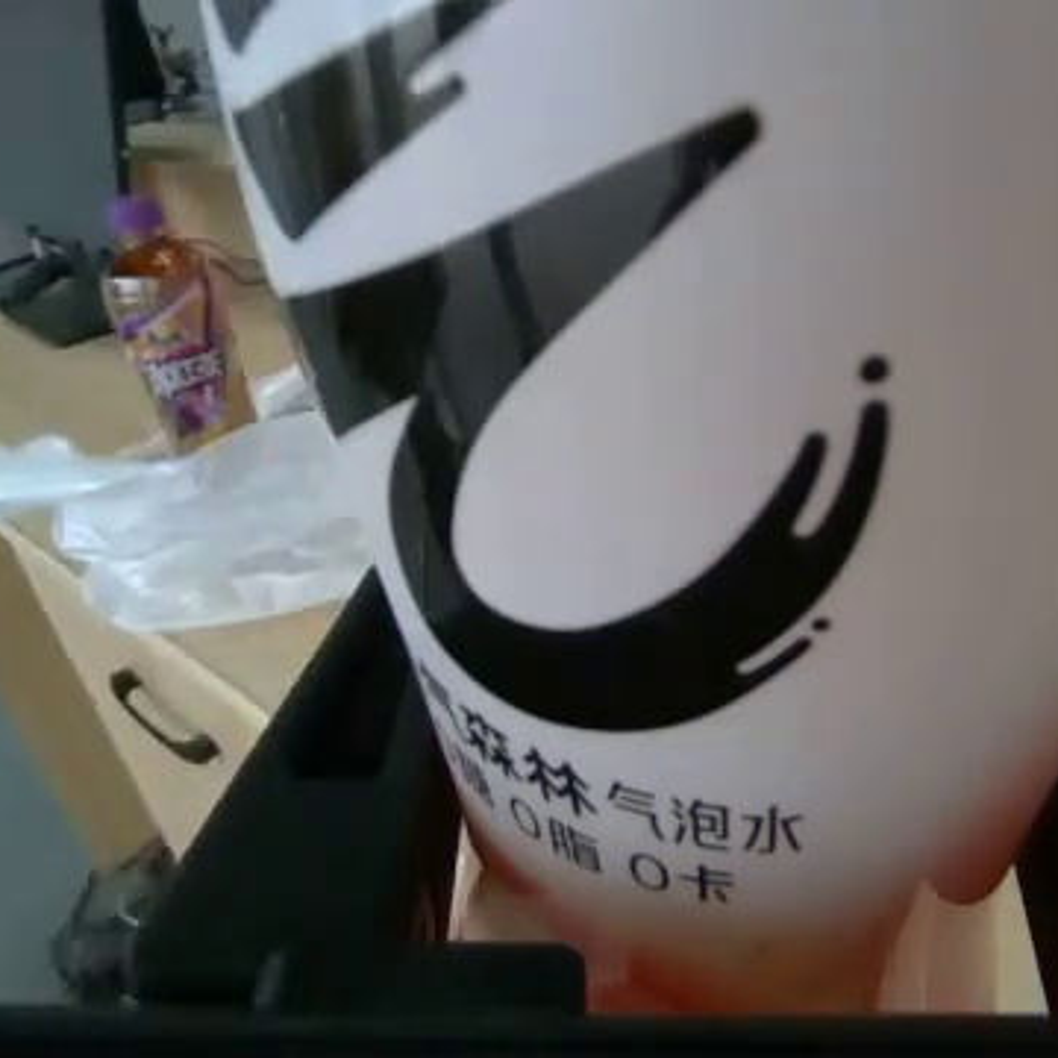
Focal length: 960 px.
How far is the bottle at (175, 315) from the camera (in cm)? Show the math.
Actual span ≈ 5.9 cm
Edge pixels: (125, 338), (219, 295)
Apparent span = sqrt((219 - 125)^2 + (338 - 295)^2) = 103 px
Distance = focal length * actual span / apparent span = 960 * 5.9 / 103 = 55.0 cm
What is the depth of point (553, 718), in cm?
6.8
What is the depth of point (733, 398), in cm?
5.0
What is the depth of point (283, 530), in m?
0.525
